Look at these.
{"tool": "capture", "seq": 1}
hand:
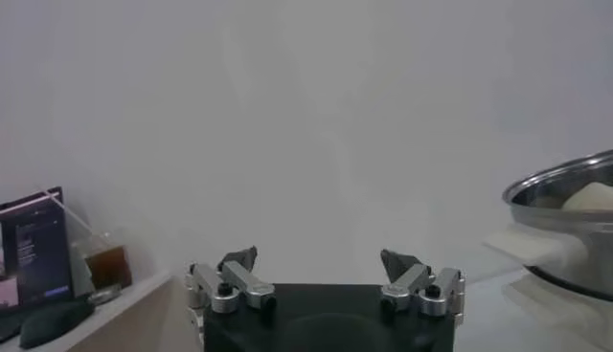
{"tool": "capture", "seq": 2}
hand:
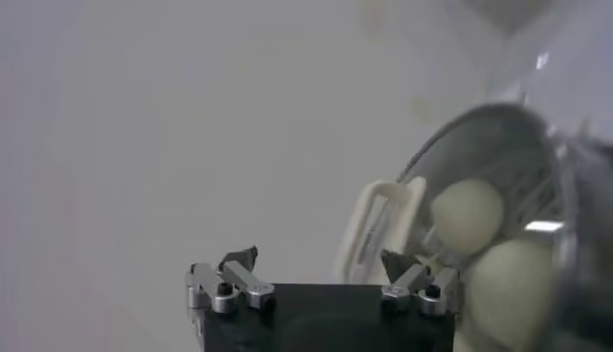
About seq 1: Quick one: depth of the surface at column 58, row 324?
453 millimetres

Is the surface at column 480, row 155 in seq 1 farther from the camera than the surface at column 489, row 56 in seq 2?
no

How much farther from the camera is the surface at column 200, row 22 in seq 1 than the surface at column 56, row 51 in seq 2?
85 millimetres

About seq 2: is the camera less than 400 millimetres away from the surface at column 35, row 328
no

